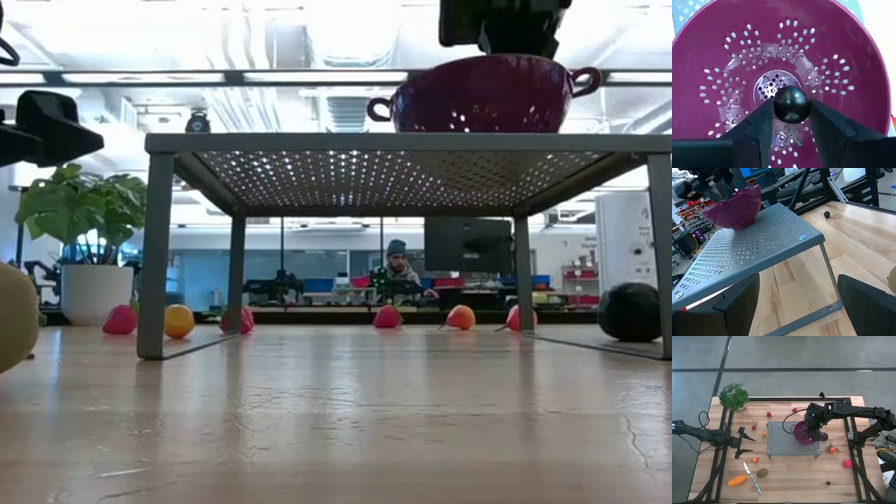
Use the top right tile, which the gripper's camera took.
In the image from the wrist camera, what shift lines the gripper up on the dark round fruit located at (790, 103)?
To line the gripper up with the dark round fruit located at (790, 103), it should move 0.4 centimetres left and 0.8 centimetres up.
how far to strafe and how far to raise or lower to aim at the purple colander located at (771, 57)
Getting the TCP in line with the purple colander located at (771, 57) takes 2.0 centimetres left and 2.3 centimetres up.
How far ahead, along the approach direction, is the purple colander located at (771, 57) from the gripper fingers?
Projected onto the approach axis, the distance from the fingertips to the purple colander located at (771, 57) comes to 5.6 centimetres.
